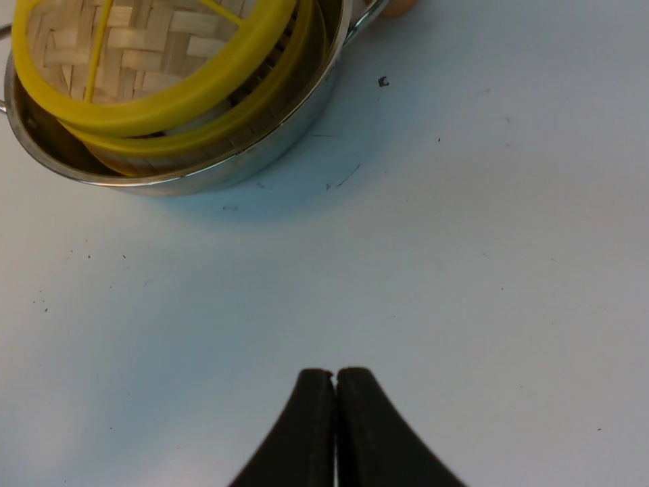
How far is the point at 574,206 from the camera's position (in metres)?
0.39

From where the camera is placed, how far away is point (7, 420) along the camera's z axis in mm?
420

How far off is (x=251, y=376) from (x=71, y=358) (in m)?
0.14

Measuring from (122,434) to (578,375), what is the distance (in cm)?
28.5

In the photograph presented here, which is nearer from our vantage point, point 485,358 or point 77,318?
point 485,358

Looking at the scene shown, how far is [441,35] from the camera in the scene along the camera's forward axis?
1.543ft

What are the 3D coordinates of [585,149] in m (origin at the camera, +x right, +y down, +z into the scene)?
(0.171, -0.062, 0.408)

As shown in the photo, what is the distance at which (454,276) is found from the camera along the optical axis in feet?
1.29

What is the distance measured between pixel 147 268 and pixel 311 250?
0.12 m

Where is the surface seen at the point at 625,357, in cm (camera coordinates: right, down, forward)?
(17.1, 6.5, 35.3)

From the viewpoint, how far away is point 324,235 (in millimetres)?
424

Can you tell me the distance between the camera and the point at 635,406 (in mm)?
342

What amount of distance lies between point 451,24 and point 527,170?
13.8cm

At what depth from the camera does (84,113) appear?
0.35 m

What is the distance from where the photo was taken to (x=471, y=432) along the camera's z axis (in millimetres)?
354

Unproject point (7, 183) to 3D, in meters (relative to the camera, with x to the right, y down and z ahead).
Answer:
(-0.260, -0.049, 0.503)

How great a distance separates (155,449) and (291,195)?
0.19 meters

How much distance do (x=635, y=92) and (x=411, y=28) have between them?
0.545 feet

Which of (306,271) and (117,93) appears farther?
(306,271)

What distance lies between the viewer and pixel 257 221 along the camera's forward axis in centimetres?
44.0
